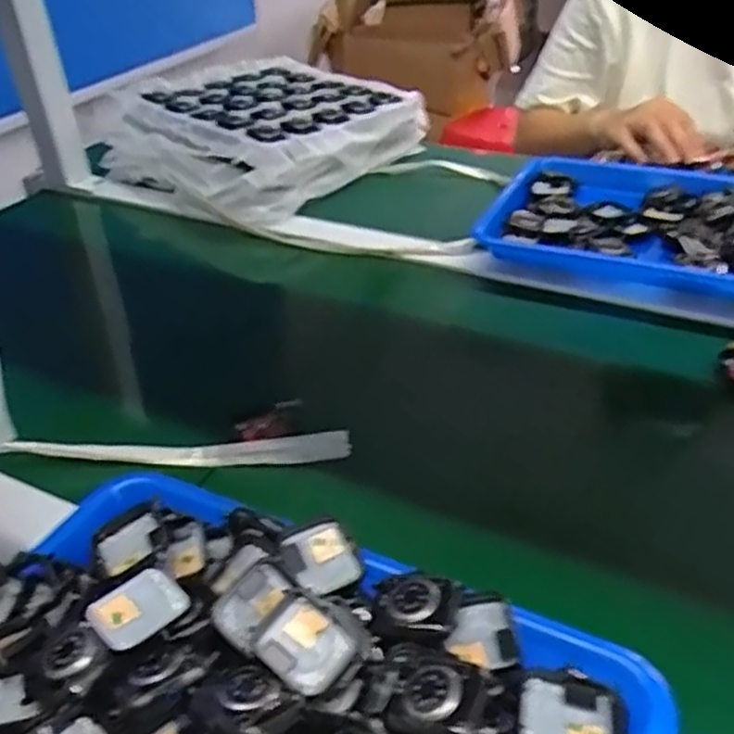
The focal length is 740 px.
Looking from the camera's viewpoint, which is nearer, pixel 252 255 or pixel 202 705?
pixel 202 705

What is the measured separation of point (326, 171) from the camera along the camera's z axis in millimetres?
820

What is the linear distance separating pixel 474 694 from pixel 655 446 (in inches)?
33.59

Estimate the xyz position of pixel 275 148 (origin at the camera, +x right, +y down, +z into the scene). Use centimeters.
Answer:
(-9.8, -23.4, 79.2)

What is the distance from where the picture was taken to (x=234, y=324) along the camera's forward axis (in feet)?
3.582

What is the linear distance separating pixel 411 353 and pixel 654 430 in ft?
1.717

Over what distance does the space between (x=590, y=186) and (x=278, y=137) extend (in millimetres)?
337

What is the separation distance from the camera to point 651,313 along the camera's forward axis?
2.126 feet

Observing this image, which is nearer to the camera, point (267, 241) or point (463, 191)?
point (267, 241)

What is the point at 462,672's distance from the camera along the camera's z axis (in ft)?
1.011

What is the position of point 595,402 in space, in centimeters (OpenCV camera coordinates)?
(32.6, 5.1, 105.4)

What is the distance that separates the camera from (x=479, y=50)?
5.968 ft

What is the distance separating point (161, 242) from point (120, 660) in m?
0.658

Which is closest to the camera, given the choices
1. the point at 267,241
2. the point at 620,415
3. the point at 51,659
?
the point at 51,659

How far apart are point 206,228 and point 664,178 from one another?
0.499 metres

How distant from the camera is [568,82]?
0.966 m

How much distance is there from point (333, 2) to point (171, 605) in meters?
1.981

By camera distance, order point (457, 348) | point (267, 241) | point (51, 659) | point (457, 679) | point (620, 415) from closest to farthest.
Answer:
point (457, 679)
point (51, 659)
point (457, 348)
point (267, 241)
point (620, 415)

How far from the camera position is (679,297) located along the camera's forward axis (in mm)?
628

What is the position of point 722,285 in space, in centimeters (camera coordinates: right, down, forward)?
(29.2, -6.7, 60.8)

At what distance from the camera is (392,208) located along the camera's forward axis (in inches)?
35.49

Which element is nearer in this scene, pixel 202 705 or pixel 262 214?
pixel 202 705

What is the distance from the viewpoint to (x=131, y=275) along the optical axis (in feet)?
3.127
